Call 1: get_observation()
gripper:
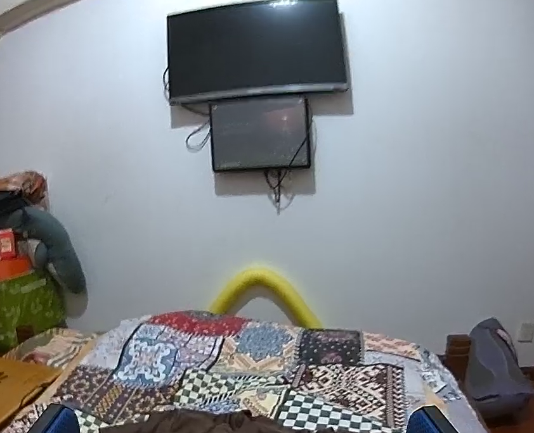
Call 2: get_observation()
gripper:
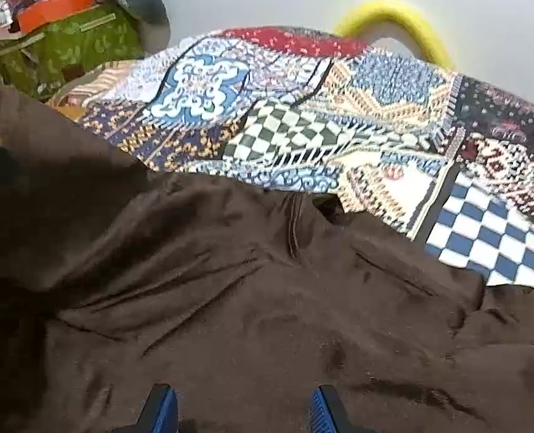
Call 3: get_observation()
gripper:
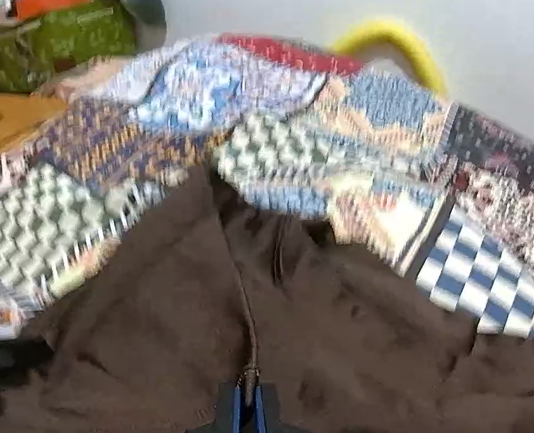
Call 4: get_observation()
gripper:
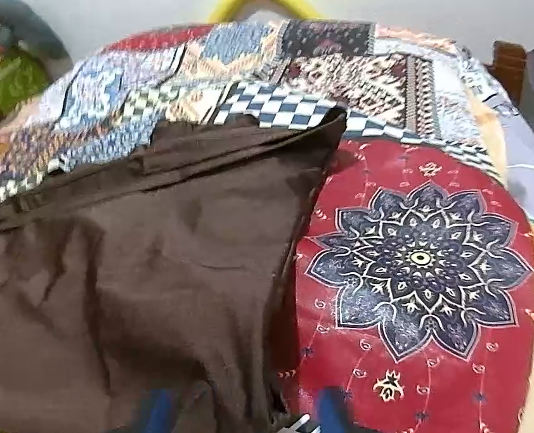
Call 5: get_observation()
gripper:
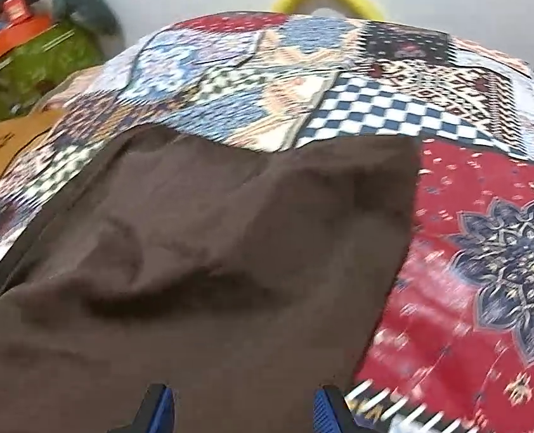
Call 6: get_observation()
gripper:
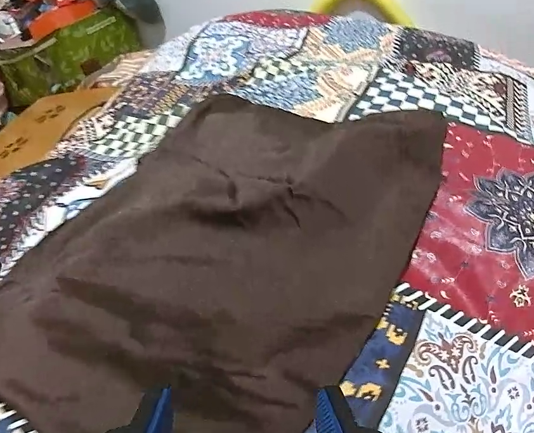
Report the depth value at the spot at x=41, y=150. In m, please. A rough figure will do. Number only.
0.7
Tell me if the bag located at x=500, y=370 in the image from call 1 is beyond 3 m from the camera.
No.
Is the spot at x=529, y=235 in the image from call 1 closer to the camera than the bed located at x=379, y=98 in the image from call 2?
No.
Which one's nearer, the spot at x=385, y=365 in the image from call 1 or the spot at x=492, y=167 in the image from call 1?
spot at x=385, y=365 in the image from call 1
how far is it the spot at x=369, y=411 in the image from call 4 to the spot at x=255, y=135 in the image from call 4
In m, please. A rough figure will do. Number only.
0.2
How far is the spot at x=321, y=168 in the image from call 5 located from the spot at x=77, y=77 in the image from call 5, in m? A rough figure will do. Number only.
1.1
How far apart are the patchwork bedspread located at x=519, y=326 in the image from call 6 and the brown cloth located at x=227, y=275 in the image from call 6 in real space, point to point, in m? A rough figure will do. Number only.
0.2
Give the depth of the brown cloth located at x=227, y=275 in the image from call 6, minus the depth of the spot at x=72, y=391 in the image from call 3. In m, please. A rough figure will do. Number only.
0.1
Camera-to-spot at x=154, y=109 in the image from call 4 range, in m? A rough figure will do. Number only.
0.5
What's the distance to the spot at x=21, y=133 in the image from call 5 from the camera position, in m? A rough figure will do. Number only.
0.7
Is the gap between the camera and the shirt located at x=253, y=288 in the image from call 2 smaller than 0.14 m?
No.
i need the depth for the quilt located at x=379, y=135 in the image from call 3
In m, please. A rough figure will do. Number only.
0.5
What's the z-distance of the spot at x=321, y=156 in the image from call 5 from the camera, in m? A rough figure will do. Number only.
0.2
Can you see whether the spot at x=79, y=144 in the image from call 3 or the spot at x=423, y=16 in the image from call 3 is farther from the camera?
spot at x=423, y=16 in the image from call 3
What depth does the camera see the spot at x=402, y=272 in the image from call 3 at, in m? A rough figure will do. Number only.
0.2
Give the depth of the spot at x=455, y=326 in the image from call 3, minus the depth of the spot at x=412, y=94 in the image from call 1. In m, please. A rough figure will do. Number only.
-1.4
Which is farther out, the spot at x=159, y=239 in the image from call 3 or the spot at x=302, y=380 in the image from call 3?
spot at x=159, y=239 in the image from call 3
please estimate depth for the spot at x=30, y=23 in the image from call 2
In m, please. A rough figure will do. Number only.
1.1
